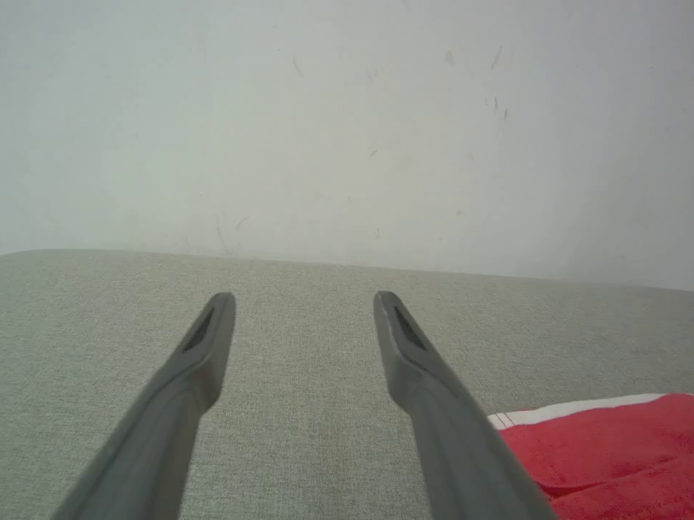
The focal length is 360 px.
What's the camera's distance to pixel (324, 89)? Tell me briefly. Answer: Seen from the camera, pixel (324, 89) lies at a depth of 48.8 cm.
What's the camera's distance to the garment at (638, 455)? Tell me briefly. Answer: Seen from the camera, the garment at (638, 455) lies at a depth of 21.0 cm.
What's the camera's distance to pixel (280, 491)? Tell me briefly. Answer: Seen from the camera, pixel (280, 491) lies at a depth of 19.4 cm.
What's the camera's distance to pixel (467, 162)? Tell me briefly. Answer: Seen from the camera, pixel (467, 162) lies at a depth of 55.7 cm.
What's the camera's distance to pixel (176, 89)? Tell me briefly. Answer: Seen from the camera, pixel (176, 89) lies at a depth of 47.1 cm.
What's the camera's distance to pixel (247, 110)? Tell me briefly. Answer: Seen from the camera, pixel (247, 110) lies at a depth of 49.3 cm.
